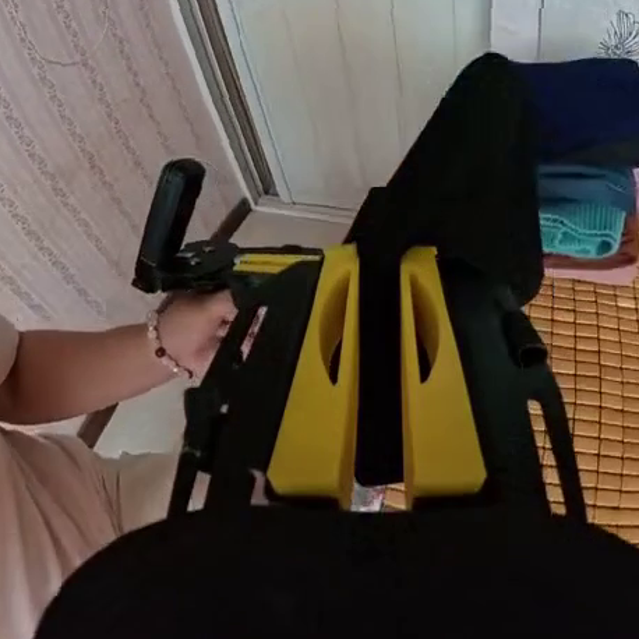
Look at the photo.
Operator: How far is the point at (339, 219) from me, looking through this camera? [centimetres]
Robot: about 159.7 centimetres
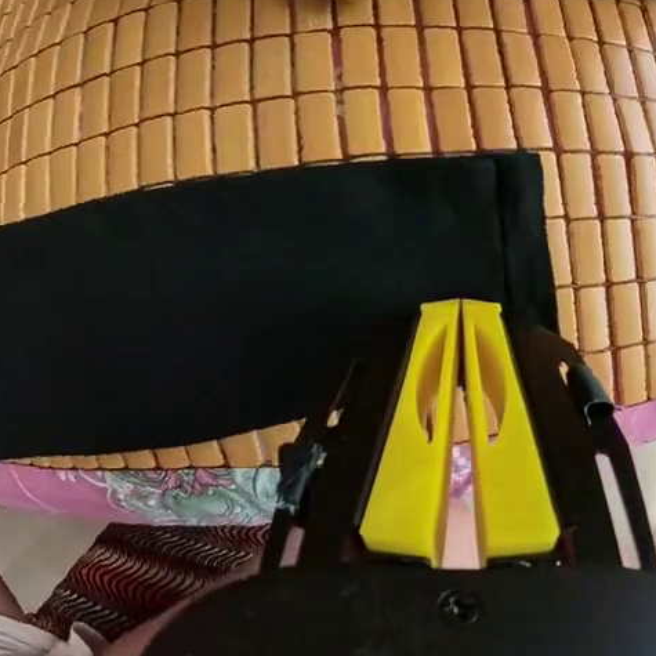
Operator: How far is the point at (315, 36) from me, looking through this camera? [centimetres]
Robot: about 19.1 centimetres
